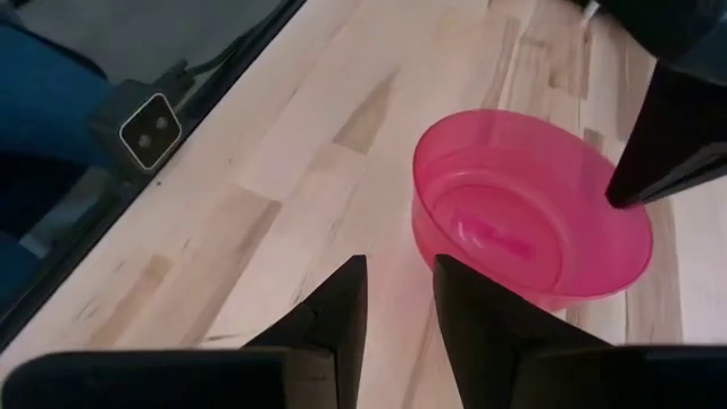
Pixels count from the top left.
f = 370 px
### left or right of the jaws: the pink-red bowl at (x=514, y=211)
Right

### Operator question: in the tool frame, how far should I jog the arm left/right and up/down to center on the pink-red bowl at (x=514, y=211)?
7.2 centimetres right, 2.3 centimetres down

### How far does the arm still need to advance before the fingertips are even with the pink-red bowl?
10.6 centimetres

